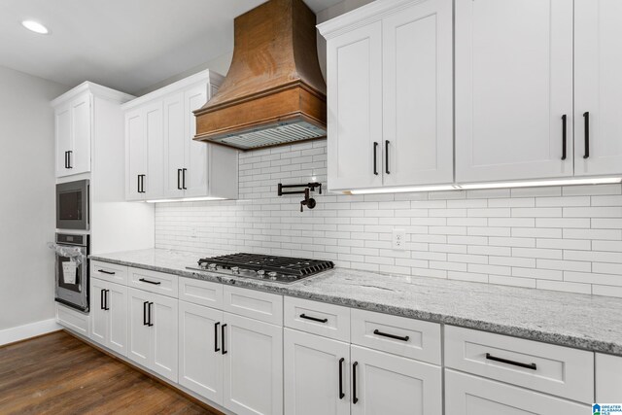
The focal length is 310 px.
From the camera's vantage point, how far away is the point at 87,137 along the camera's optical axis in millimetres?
3100

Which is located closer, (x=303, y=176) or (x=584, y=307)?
(x=584, y=307)

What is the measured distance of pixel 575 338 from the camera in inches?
40.0

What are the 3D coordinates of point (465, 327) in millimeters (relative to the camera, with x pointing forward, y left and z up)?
(1213, -598, -464)

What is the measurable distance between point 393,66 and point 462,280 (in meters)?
1.27

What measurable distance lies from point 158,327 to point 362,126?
2065 mm

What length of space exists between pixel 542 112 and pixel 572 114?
103 millimetres

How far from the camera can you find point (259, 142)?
8.23 feet

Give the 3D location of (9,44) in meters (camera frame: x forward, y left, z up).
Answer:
(2.78, 2.69, 1.45)

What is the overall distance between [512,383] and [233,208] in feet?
7.65

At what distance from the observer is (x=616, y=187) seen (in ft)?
4.75

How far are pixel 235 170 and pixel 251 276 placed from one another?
1.23m

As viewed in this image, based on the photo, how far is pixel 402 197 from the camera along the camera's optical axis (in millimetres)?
1997

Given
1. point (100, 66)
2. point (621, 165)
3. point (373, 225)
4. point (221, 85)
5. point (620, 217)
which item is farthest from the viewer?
point (100, 66)

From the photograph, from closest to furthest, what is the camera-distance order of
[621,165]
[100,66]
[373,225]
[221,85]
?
[621,165], [373,225], [221,85], [100,66]

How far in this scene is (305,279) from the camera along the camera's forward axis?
183 cm

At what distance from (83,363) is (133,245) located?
114cm

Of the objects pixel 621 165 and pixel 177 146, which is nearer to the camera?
pixel 621 165

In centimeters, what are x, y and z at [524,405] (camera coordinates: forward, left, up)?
(111, -76, -70)

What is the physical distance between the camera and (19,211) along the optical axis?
10.8 ft

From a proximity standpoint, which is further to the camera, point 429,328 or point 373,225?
point 373,225

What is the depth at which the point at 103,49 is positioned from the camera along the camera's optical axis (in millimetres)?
2865

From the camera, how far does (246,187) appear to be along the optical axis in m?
2.78
